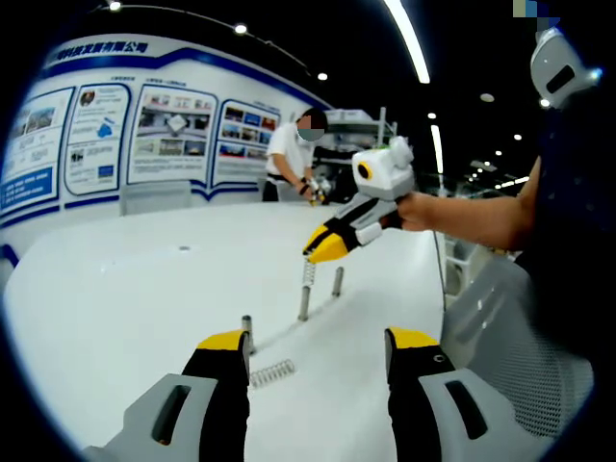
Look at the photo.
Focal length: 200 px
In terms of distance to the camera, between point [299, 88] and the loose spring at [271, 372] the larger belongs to point [299, 88].
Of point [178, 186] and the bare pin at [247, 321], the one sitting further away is point [178, 186].
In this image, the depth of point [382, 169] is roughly 9.2 in.
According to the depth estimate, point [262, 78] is 82.4 in from the camera.
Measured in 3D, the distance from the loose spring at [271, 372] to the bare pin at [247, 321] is 2.7 in.
